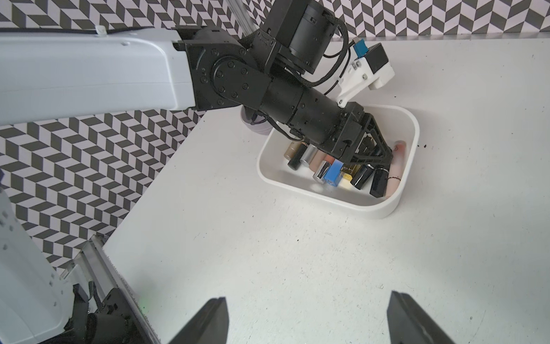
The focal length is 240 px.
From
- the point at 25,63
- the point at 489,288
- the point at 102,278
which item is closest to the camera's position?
the point at 25,63

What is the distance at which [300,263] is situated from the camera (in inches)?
13.85

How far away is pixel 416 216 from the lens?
310 mm

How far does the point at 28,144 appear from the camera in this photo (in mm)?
518

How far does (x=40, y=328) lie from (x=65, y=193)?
36.3 cm

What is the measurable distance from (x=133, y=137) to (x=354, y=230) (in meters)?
0.60

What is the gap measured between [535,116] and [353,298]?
345 millimetres

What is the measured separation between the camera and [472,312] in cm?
24.2

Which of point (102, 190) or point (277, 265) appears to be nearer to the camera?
point (277, 265)

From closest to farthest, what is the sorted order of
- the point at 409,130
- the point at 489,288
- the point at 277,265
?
the point at 489,288 < the point at 409,130 < the point at 277,265

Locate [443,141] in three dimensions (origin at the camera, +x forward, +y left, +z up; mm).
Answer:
(342, -258, 44)

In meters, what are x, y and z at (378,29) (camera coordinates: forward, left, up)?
(0.525, -0.240, 0.309)

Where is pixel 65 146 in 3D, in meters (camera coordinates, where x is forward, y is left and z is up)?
(0.559, 0.468, 0.054)

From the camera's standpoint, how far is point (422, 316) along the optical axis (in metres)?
0.07

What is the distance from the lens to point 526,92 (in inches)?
12.69

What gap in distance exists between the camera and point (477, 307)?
242 mm

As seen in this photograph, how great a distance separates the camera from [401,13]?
1.548ft

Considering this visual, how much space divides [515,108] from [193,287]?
1.870ft

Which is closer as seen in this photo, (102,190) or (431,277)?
(431,277)

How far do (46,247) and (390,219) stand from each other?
0.74 m

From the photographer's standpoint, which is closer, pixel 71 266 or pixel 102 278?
pixel 102 278

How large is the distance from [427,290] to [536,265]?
114 mm

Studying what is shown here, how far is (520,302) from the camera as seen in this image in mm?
228
